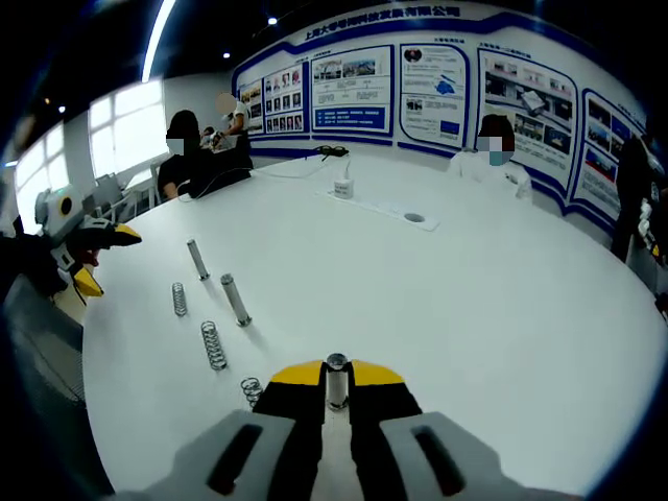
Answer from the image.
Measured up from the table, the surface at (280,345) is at 0.0 in.
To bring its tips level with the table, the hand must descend 1.8 in.
